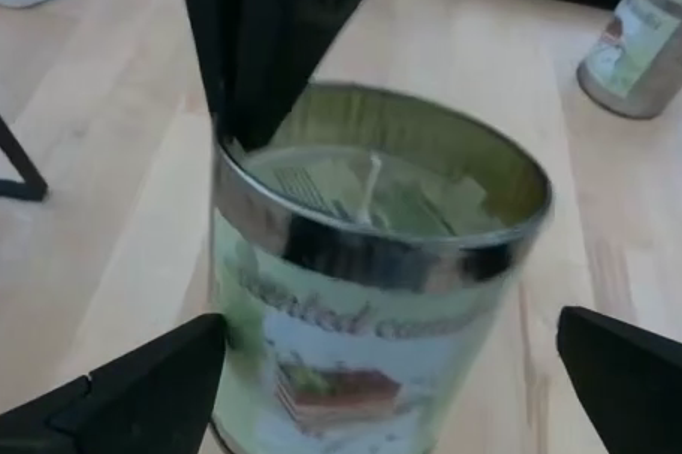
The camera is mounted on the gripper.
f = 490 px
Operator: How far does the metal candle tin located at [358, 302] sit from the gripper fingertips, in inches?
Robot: 1.0
